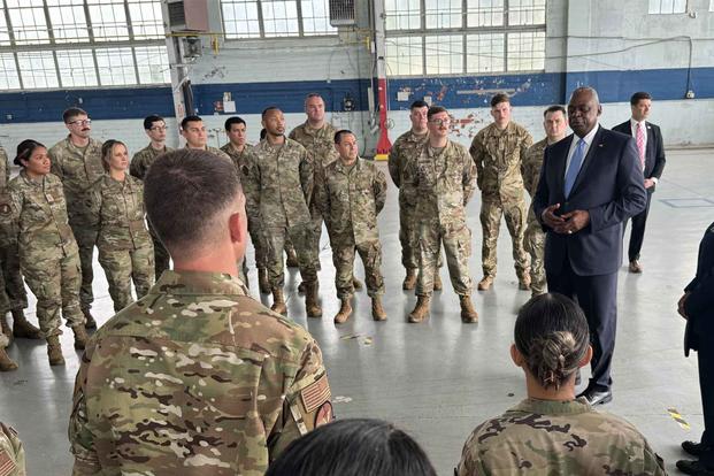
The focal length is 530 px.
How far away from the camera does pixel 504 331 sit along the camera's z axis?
12.6 ft

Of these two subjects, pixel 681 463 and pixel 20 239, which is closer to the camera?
pixel 681 463

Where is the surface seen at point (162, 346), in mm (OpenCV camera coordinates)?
(-392, 219, 1070)

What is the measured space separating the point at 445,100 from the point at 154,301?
37.6ft

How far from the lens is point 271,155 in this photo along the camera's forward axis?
166 inches

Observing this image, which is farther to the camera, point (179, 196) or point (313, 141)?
point (313, 141)

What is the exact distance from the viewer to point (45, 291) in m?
3.62

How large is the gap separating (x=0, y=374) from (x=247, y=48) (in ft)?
31.8

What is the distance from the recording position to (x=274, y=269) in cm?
435

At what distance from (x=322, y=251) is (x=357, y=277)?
985 millimetres

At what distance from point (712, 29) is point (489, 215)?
32.8 ft

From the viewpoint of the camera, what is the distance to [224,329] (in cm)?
106

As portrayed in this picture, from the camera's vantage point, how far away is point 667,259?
5.07 metres

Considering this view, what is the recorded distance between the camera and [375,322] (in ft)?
13.7

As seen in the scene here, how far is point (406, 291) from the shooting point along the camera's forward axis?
4.75m

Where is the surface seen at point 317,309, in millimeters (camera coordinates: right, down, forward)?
(-322, 592, 4371)

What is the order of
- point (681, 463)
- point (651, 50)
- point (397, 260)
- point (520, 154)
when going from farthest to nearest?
point (651, 50), point (397, 260), point (520, 154), point (681, 463)

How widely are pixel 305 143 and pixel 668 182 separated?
631 cm

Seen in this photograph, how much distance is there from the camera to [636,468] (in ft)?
3.88

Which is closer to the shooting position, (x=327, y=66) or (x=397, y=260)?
(x=397, y=260)

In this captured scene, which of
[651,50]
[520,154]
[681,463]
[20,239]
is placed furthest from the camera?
[651,50]

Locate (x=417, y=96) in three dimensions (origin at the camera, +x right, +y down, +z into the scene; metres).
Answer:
(1.36, -3.18, 11.88)

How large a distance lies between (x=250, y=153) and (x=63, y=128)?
1037 cm
